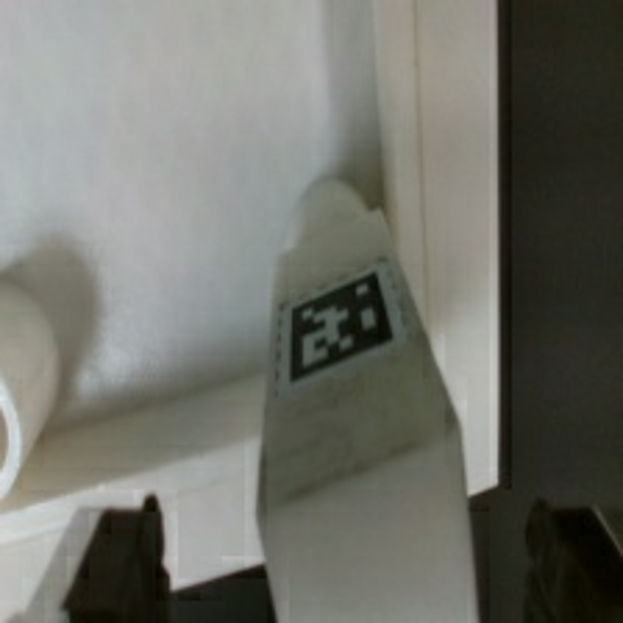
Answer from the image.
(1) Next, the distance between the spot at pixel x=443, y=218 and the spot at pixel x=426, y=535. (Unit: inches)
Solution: It's about 2.7 in.
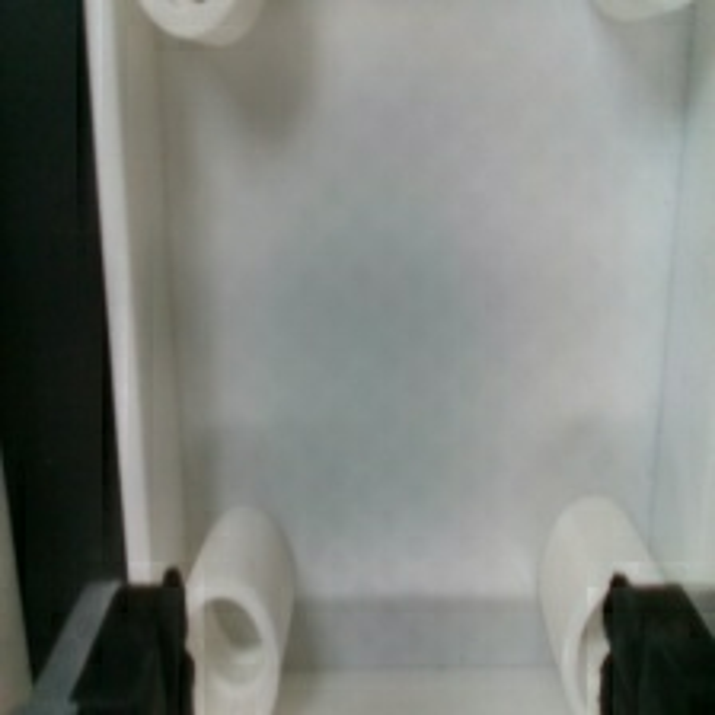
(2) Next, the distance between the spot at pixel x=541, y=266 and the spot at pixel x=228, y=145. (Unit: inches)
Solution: It's about 3.8 in.
